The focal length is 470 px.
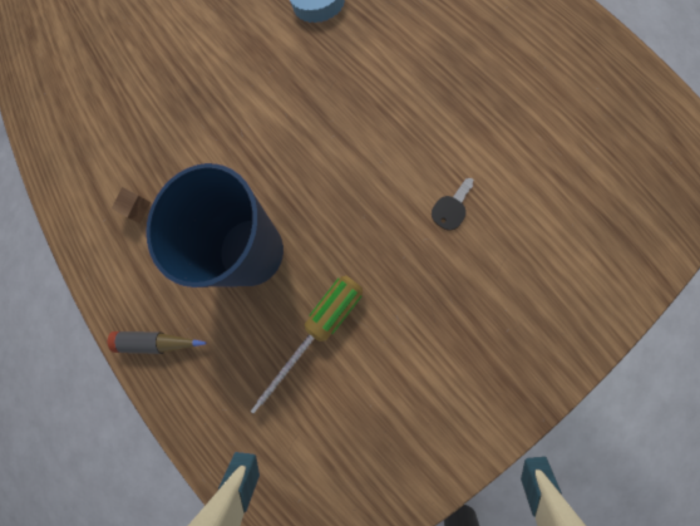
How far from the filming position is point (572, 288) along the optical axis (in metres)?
0.33

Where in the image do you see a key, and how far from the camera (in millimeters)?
[452, 207], 352 millimeters

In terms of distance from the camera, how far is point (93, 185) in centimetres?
41.3

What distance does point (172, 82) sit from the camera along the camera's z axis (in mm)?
418

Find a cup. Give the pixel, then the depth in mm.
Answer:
[212, 230], 356 mm

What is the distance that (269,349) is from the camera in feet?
1.18

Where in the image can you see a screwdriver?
(320, 325)

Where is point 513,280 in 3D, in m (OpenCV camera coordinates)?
(0.124, 0.014, 0.339)

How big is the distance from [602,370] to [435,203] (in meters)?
0.19

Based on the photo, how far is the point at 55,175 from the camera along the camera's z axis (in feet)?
1.39

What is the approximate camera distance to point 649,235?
0.33 m

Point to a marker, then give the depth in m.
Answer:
(148,342), 0.357 m

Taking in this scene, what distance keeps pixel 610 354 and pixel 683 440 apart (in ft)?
3.71

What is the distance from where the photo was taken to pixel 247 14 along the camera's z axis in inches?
16.48

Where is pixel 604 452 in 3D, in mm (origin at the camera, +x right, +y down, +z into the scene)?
(685, 532, 1074)

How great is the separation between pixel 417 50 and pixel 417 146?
0.10 meters

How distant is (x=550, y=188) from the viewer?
346 millimetres

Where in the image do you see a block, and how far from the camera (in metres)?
(131, 205), 0.376 metres
